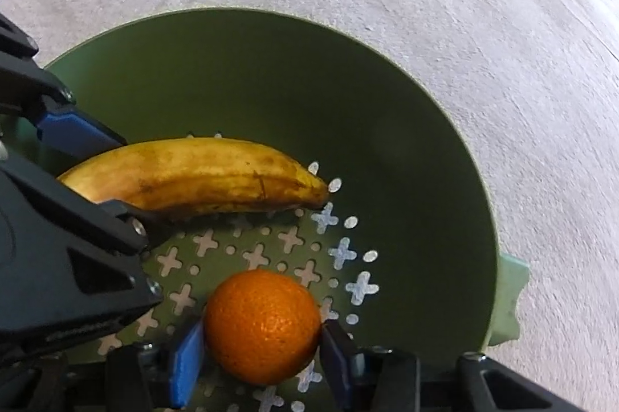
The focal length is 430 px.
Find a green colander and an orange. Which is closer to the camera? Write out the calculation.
Green colander: pixel (326, 84), depth ≈ 18.2 cm
Orange: pixel (263, 333), depth ≈ 13.3 cm
Compare the depths: 13.3 < 18.2
Closer to the camera: orange
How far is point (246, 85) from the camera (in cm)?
19.5
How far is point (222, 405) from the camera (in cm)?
18.0
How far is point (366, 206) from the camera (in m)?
0.203
